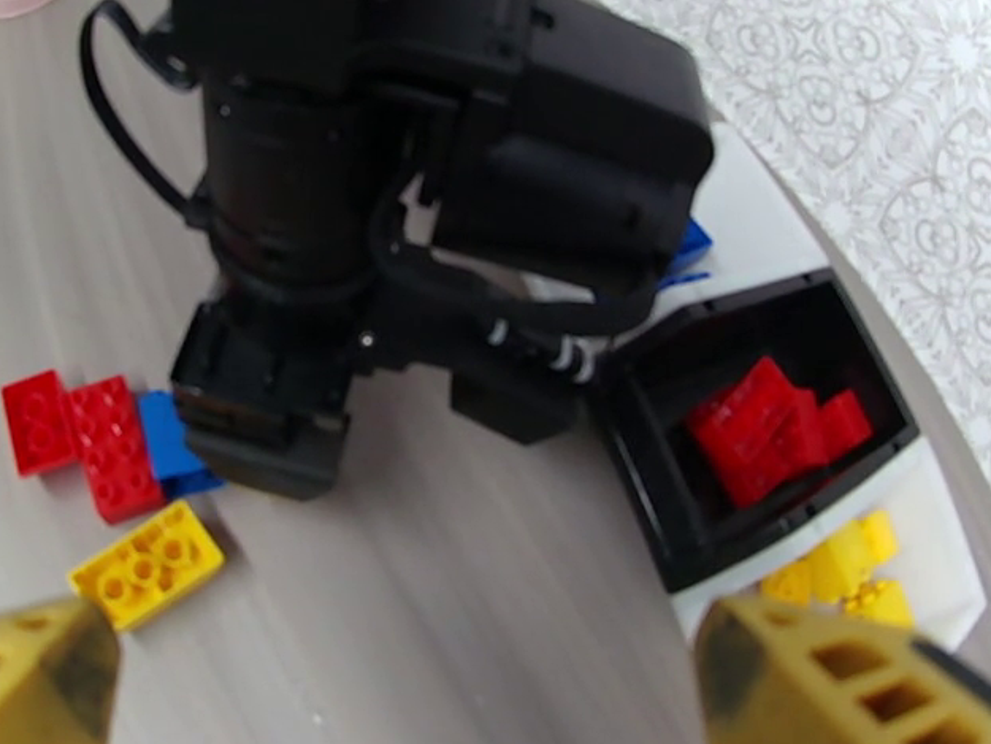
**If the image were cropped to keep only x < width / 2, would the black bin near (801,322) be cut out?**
yes

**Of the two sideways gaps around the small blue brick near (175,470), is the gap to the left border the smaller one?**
yes

